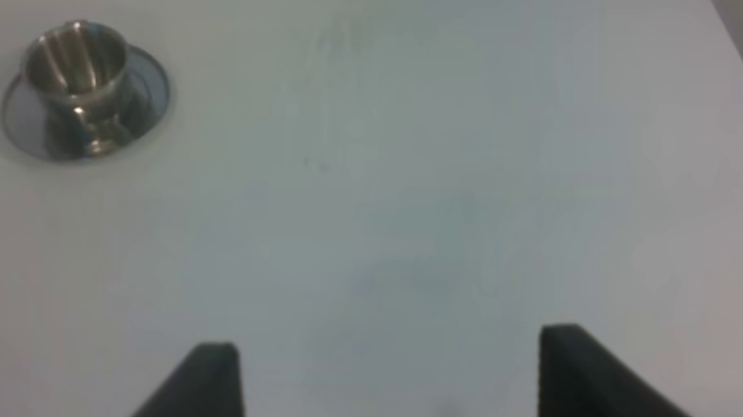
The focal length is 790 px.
1. For alignment with the cup, would you move the gripper left or right?
left
2. how far is the cup in front of gripper along the direction its pointing
A rough figure will do.
33 centimetres
